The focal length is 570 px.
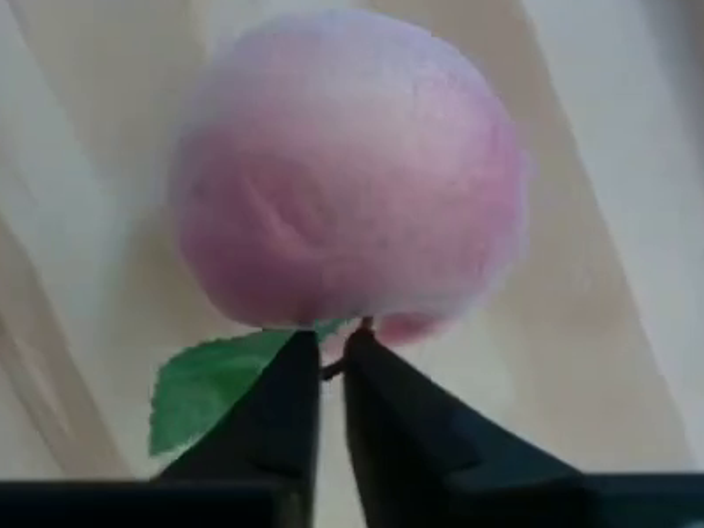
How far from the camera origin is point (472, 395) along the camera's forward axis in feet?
0.64

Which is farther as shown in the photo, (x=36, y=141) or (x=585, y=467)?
(x=585, y=467)

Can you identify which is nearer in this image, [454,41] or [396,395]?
[396,395]

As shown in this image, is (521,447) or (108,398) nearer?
(521,447)

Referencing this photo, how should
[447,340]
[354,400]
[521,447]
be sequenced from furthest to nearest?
1. [447,340]
2. [354,400]
3. [521,447]

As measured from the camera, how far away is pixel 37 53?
0.16 meters

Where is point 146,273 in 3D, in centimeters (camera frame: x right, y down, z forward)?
(-6.4, 0.3, 17.3)

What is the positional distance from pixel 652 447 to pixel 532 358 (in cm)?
5.5

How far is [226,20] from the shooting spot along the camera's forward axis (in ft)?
0.55

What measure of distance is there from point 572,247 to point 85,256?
0.509 ft

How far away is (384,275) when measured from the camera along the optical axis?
121 mm

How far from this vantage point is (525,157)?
18.9cm

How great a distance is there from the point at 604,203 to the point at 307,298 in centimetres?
12.1

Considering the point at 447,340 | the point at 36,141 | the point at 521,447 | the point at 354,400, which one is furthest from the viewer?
the point at 447,340

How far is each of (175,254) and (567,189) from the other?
0.13 m

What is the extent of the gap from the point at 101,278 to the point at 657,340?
18.4 centimetres

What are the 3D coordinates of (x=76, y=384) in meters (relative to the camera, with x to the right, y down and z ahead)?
(-0.087, 0.038, 0.173)

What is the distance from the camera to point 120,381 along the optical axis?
17.5cm

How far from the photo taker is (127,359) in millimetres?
175

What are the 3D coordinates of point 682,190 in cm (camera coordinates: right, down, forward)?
(10.6, -2.4, 19.7)

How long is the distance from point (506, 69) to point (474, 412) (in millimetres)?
139

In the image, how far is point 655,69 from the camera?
191 mm

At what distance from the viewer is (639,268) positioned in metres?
0.20
